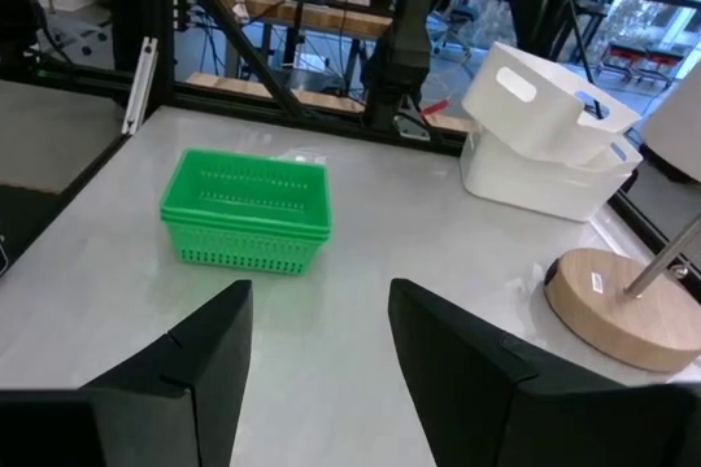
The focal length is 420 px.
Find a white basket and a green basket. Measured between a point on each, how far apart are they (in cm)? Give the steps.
White basket: at (523, 103), depth ≈ 50.8 cm
Green basket: at (244, 232), depth ≈ 37.1 cm
Gap across the image ≈ 35.8 cm
Depth gap = 50.8 − 37.1 = 13.7 cm
Total distance = √(gap across the image² + depth gap²) = √(35.8² + 13.7²) = 38.3 cm
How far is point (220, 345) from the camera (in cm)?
7.0
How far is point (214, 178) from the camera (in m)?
0.464
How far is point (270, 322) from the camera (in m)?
0.368
